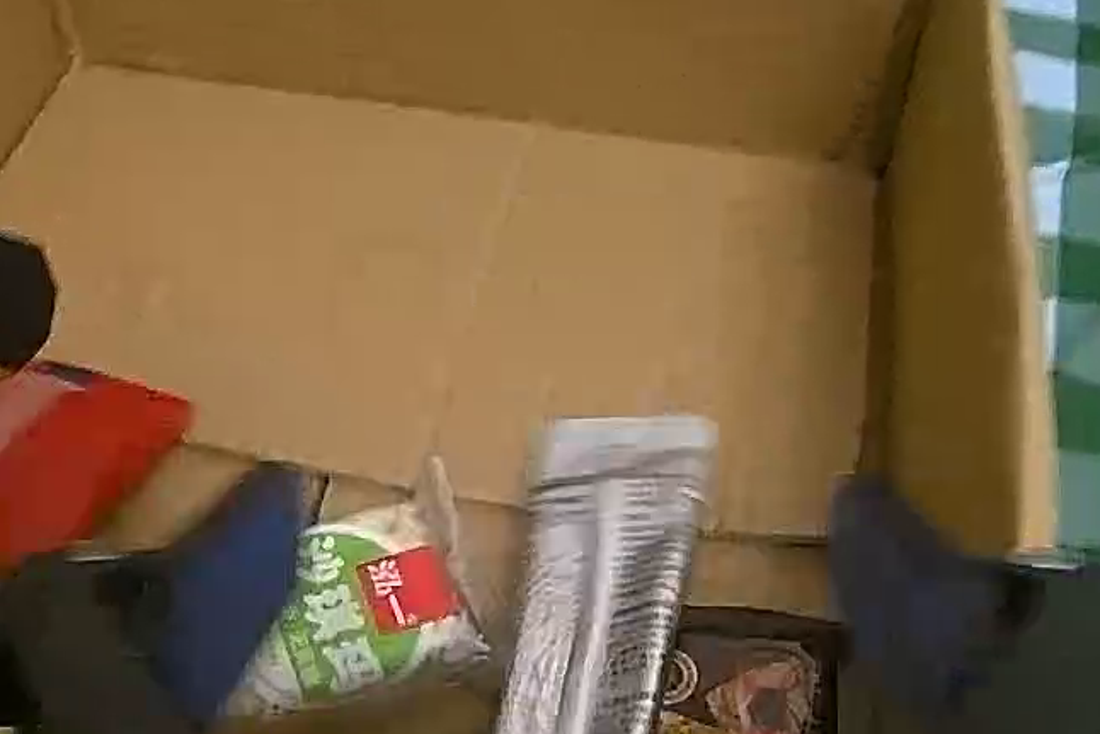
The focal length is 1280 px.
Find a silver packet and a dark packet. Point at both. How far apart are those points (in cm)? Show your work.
Silver packet: at (601, 647), depth ≈ 24.2 cm
Dark packet: at (746, 733), depth ≈ 23.3 cm
Offset across the image ≈ 3.2 cm
Depth offset = 24.2 − 23.3 = 0.9 cm
Straight-line distance = √(offset across the image² + depth offset²) = √(3.2² + 0.9²) = 3.3 cm
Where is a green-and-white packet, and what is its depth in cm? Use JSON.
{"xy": [355, 630], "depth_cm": 24.2}
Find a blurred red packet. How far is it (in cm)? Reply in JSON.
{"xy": [22, 477], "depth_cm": 26.4}
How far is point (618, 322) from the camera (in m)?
0.332
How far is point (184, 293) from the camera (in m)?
0.340
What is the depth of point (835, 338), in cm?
32.5
